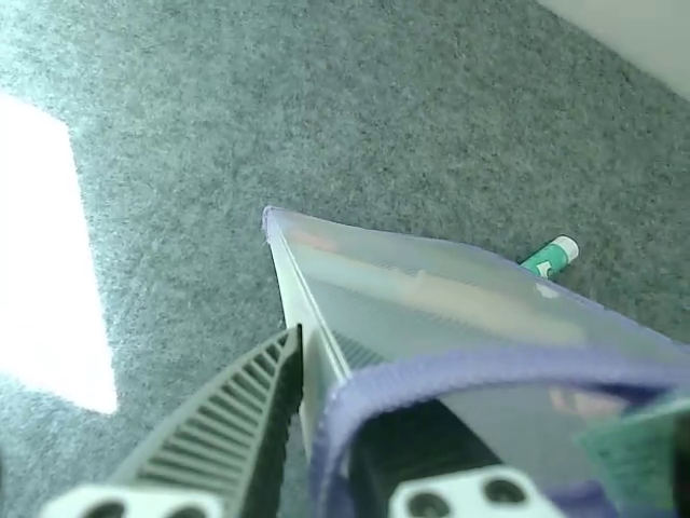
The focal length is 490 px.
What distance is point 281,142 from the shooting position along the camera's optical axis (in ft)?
1.089

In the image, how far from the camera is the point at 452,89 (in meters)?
0.387

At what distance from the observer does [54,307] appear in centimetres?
26.7

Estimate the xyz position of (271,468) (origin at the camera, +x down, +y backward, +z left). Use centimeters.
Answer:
(4.0, -9.4, 1.4)

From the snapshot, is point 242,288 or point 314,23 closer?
point 242,288

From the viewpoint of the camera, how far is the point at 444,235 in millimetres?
350

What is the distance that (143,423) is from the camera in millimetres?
264

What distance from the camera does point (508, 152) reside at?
387mm

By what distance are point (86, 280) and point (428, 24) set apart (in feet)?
1.044

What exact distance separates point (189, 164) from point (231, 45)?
0.096m

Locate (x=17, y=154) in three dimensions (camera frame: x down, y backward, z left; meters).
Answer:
(-0.060, -0.281, 0.188)

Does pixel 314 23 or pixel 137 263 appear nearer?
pixel 137 263

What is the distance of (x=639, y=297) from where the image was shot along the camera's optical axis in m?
0.387

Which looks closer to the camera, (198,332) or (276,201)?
(198,332)

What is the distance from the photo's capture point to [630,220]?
0.405 m

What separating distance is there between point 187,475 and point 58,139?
27.5cm

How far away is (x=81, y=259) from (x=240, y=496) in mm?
242
